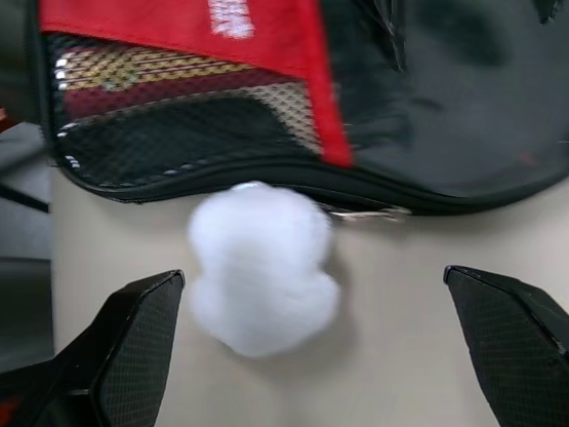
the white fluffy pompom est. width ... 5 cm
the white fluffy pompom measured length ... 7 cm
